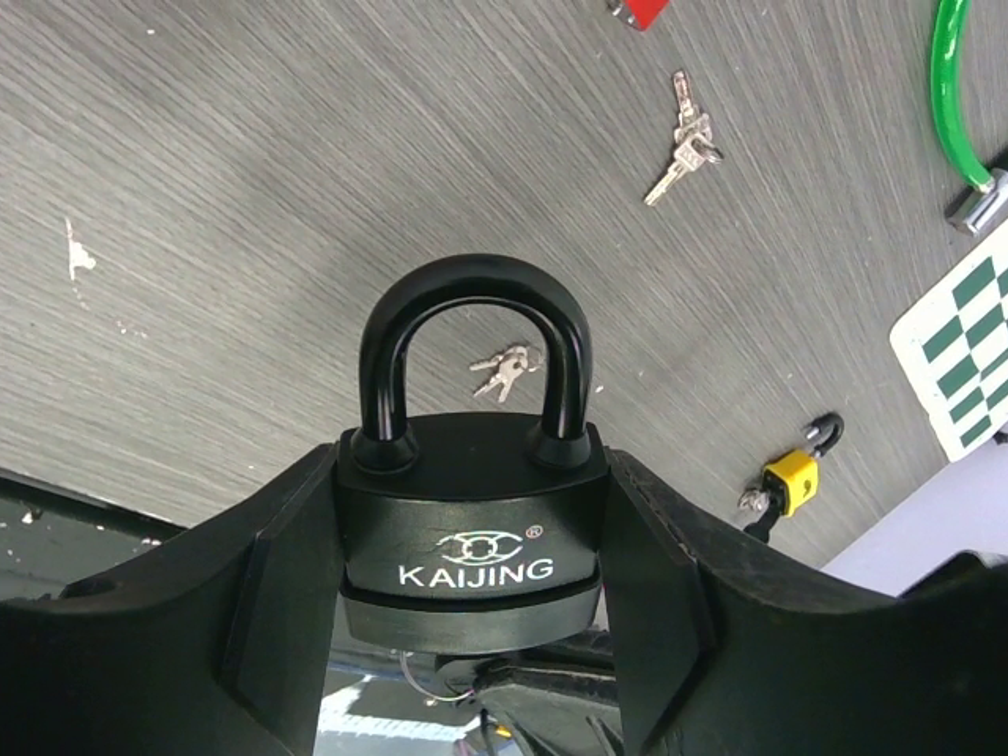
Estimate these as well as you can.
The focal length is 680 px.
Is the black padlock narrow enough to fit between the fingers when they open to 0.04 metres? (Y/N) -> N.
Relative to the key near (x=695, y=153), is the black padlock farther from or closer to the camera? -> Closer.
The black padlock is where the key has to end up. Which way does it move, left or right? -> Left.
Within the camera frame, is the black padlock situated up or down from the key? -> Down.
